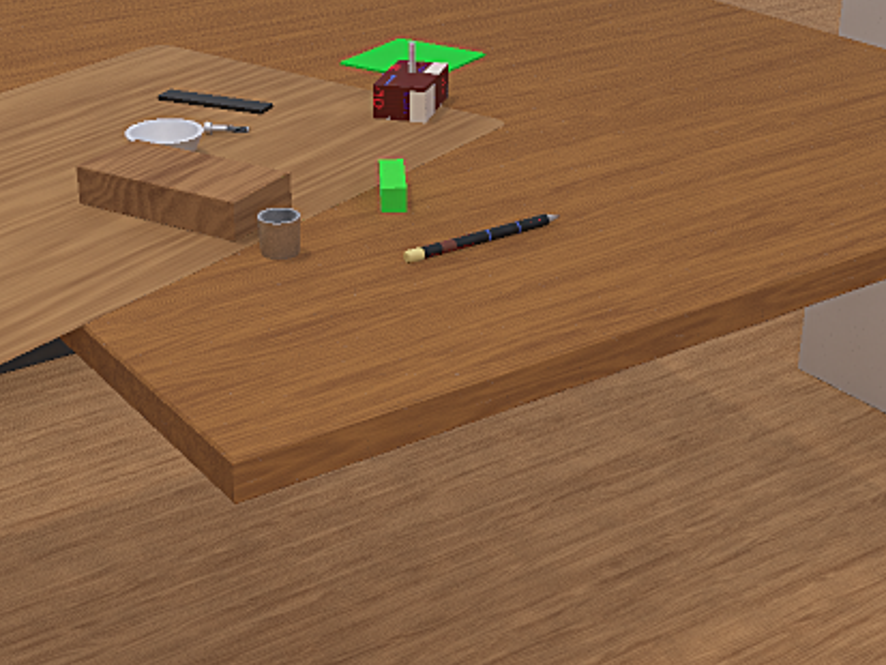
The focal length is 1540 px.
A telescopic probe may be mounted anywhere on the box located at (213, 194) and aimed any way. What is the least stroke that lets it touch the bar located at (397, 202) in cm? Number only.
6.8
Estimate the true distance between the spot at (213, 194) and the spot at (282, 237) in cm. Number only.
7.2
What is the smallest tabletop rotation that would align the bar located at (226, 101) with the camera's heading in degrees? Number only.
67
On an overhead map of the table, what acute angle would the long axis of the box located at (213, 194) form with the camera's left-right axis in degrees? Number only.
30
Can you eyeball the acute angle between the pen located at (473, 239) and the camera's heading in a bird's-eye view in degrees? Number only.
55
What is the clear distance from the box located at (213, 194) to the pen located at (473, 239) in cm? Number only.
12.2
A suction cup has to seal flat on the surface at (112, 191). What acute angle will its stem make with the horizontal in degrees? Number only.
0
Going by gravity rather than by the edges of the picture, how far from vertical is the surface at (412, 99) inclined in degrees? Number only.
1
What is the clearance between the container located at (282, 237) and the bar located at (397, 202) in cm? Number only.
8.7
